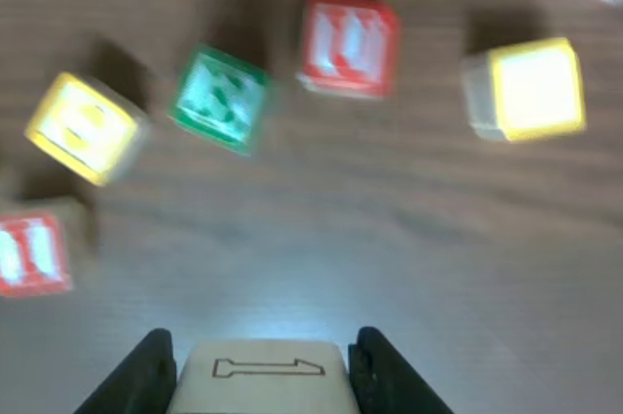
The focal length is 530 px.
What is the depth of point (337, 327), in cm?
23.5
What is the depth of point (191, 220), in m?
0.230
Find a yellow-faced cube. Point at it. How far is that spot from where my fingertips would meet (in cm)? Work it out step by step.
Where the fingertips would meet: at (249, 359), depth: about 9.5 cm
Yellow-faced cube: at (86, 126), depth: about 19.6 cm
Ahead = object depth - fingertip depth = 19.6 - 9.5 = 10.1 cm
Right of the fingertips: about -6.2 cm
Down from the fingertips: about -5.1 cm
Total distance = sqrt(ahead^2 + right^2 + down^2) = sqrt(10.1^2 + (-6.2)^2 + (-5.1)^2) = 12.9 cm
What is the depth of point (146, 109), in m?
0.225
